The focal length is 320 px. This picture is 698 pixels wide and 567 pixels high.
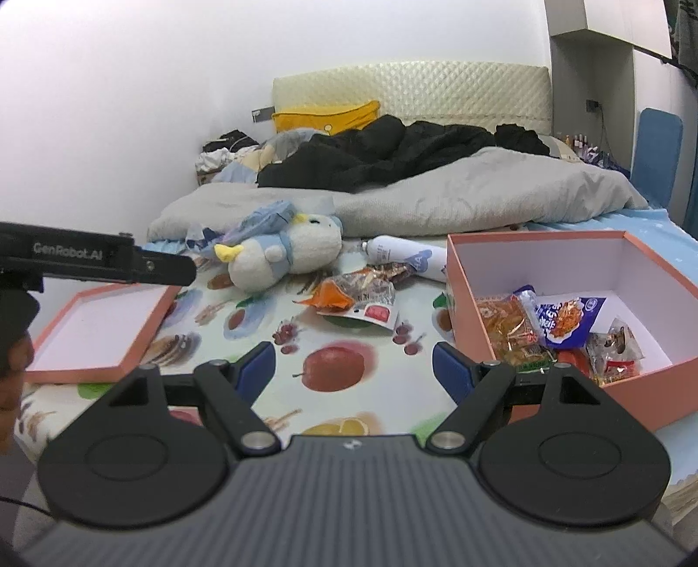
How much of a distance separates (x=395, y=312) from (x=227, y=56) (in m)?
2.269

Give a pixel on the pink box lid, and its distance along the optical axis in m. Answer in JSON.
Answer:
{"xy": [100, 332], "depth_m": 0.490}

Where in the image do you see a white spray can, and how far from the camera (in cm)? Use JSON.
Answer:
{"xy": [406, 255], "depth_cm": 56.2}

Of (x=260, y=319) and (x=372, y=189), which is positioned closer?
(x=260, y=319)

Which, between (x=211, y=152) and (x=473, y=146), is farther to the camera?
(x=211, y=152)

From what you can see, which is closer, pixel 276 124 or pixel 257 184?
pixel 257 184

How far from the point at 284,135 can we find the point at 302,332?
129.0 cm

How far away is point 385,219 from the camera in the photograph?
0.695 metres

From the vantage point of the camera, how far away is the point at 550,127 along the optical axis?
1703 millimetres

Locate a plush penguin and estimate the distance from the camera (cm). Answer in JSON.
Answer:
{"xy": [288, 253], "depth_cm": 57.1}

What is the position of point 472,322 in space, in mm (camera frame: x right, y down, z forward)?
(116, 51, 302)

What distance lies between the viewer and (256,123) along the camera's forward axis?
6.687 ft

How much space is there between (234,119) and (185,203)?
56.65 inches

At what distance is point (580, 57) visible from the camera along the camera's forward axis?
138.7cm

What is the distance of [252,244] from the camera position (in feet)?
1.810

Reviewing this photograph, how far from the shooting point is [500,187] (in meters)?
0.711

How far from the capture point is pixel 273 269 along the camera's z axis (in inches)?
21.85

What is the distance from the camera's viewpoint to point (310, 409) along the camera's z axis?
0.345 meters

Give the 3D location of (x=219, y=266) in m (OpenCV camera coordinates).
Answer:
(-0.309, -0.008, 0.693)

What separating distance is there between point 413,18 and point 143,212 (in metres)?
1.942
